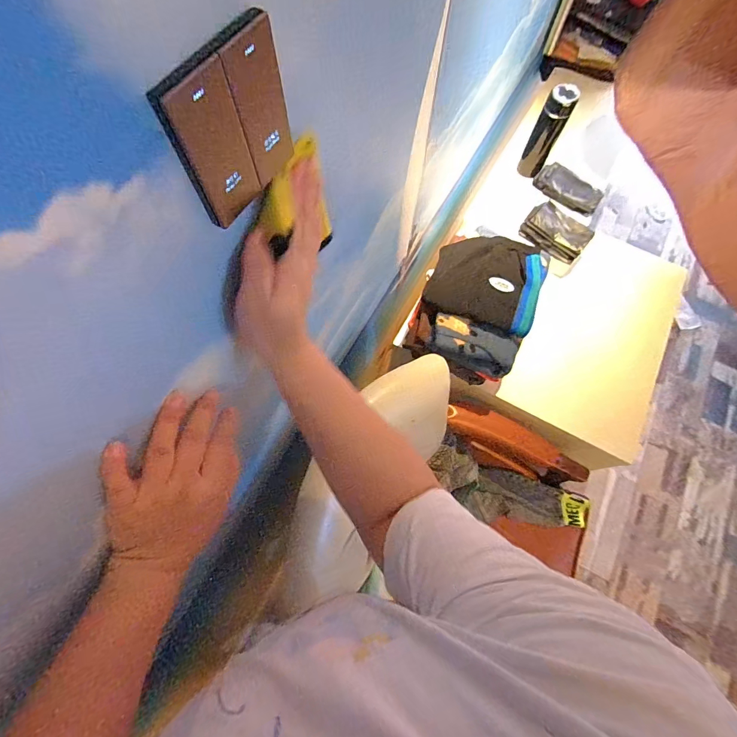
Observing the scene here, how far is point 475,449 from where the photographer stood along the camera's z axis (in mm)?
1010

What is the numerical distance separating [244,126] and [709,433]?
6.993 ft

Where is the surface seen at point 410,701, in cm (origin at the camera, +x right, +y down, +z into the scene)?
(2.4, 19.4, 21.8)

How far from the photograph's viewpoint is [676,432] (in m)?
1.603

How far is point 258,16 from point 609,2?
50.60 inches

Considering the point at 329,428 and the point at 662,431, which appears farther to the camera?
the point at 662,431

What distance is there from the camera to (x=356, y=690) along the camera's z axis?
0.765 ft

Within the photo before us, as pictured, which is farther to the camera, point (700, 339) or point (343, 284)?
point (700, 339)

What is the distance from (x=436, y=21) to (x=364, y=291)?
36.2 cm

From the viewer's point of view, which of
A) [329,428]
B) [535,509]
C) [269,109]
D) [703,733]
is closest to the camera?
[703,733]

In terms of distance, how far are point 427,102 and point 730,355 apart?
1915mm

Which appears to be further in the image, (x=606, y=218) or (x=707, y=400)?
(x=606, y=218)

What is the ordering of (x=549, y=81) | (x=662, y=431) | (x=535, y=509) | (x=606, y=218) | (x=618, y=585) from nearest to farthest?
1. (x=535, y=509)
2. (x=549, y=81)
3. (x=618, y=585)
4. (x=662, y=431)
5. (x=606, y=218)

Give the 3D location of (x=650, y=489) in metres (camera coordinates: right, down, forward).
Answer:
(1.159, 0.498, 1.539)

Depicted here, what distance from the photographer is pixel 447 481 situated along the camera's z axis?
900 millimetres

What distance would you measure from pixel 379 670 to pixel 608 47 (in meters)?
1.496

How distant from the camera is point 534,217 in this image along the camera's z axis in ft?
3.069

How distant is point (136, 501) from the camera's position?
11.53 inches

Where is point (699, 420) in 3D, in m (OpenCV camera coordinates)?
(1.456, 0.228, 1.650)

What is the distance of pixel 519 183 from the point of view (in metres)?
1.018

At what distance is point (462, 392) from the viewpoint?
0.938 metres

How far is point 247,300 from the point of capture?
0.307m

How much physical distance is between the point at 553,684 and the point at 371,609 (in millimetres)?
145
